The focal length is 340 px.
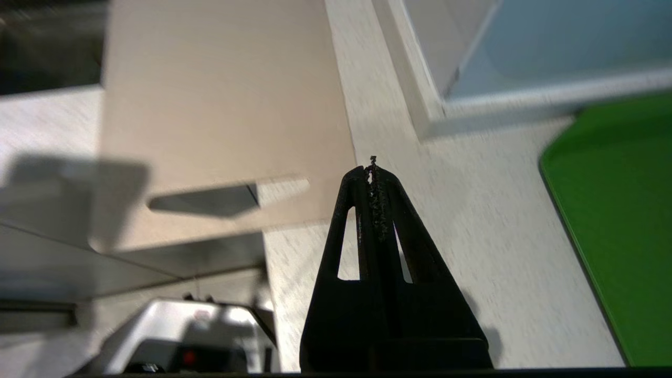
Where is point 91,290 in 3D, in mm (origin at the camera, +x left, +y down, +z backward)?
(659, 267, -903)

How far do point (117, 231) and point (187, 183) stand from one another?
0.07 meters

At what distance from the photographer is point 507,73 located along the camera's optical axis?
290mm

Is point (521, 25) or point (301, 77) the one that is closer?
point (521, 25)

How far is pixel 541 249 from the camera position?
1.007 ft

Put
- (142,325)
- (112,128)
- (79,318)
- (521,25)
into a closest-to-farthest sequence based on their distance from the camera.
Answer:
1. (521,25)
2. (112,128)
3. (142,325)
4. (79,318)

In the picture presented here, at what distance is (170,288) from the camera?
1.07m

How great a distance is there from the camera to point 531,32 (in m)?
0.25

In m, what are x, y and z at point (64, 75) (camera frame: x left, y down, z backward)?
(0.472, -0.199, -0.582)

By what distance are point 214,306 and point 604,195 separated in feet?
2.63

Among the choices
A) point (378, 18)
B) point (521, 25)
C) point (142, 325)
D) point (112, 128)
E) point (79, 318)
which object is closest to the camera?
point (521, 25)

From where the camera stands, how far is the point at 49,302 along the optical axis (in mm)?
926

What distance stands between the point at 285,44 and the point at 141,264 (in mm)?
628

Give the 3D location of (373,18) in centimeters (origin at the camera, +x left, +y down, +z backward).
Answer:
(-4.3, -20.0, -39.2)

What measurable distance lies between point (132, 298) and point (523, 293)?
3.724ft

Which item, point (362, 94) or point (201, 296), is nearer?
point (362, 94)

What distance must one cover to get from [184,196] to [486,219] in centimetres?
28.1

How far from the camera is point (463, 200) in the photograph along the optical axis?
323mm

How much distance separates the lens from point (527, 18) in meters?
0.23

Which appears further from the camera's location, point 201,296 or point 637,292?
point 201,296

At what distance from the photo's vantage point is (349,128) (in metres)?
0.33

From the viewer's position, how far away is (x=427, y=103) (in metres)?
0.31

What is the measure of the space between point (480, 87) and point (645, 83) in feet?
0.60
